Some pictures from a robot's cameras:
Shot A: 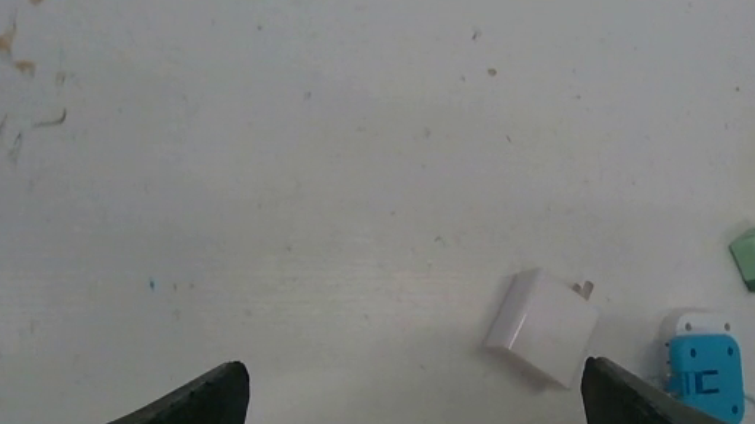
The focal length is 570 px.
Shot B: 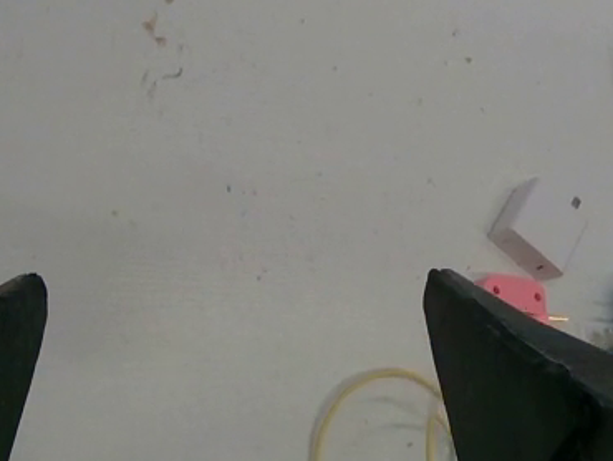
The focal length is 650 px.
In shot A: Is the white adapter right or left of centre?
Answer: right
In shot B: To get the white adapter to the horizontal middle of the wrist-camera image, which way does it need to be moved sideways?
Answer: left
